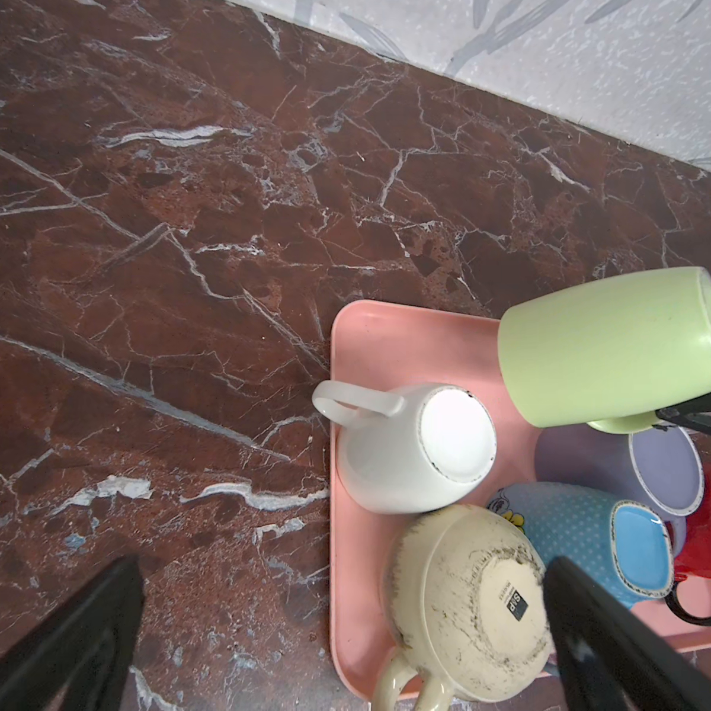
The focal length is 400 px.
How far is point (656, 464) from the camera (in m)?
0.293
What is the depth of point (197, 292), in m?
0.314
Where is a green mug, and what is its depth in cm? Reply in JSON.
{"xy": [611, 349], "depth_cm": 22.4}
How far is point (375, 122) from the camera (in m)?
0.441
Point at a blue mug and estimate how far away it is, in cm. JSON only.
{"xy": [607, 531], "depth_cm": 23.9}
